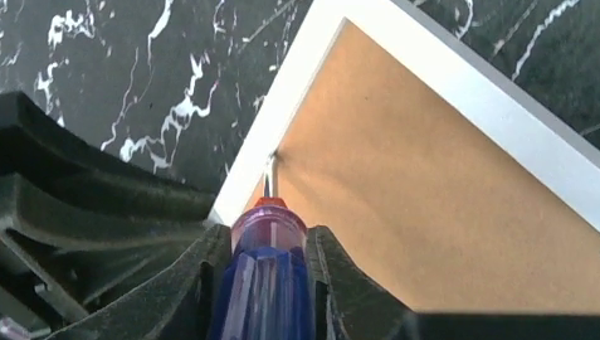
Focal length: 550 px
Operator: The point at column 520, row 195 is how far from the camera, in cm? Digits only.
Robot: 18.6
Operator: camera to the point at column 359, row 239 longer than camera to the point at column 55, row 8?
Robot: No
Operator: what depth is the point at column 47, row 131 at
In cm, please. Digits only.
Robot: 23.1
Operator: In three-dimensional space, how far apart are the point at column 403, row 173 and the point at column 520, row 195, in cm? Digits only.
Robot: 4.5
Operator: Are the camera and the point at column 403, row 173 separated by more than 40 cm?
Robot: No
